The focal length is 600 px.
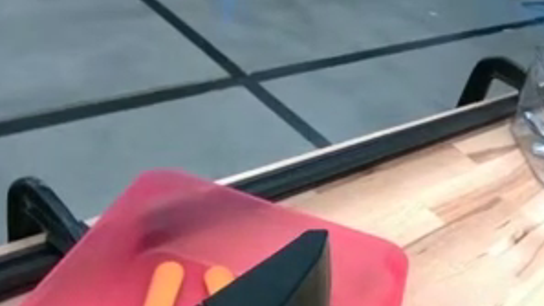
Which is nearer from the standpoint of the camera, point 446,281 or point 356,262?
point 356,262

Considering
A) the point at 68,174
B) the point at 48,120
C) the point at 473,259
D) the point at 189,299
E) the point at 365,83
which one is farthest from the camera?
the point at 365,83

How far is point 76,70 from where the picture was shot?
219.0 centimetres

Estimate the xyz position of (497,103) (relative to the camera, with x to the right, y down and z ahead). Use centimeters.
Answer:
(28.6, -6.3, 71.7)

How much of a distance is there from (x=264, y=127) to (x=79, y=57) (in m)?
0.706

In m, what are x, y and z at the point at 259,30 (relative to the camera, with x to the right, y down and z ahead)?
(-0.044, -0.554, 2.746)

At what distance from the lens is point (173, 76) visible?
7.453 feet

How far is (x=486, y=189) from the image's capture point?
589mm

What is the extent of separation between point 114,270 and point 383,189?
0.259 meters

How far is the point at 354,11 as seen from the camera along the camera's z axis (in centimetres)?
316.6

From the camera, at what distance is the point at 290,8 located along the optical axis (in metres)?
3.029

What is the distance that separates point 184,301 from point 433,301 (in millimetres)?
185

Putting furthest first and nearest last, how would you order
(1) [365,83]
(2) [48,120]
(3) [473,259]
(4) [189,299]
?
(1) [365,83] > (2) [48,120] > (3) [473,259] > (4) [189,299]

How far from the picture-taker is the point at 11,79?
2079 millimetres

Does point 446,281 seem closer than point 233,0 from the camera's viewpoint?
Yes

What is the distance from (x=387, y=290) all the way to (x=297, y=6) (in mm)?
2797

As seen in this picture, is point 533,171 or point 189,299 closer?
point 189,299

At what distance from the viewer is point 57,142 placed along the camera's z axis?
72.90 inches

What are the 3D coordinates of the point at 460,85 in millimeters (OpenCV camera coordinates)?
(893, -323, 2704)

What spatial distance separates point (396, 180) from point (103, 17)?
2.198 metres

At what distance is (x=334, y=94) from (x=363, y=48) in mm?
534

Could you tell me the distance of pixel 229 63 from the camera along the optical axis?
2.429 m

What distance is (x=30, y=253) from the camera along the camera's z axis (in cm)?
41.9
